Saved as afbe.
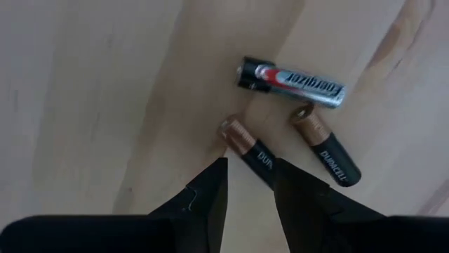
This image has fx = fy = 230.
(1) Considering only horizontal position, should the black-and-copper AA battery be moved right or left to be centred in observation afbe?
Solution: left
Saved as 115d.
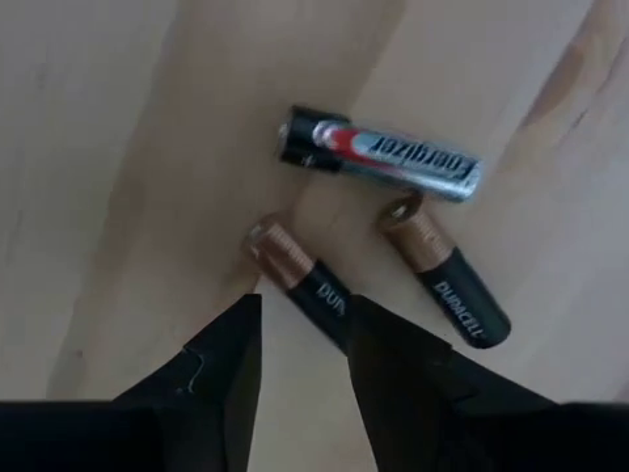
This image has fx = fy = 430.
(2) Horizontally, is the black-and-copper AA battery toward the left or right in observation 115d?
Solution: right
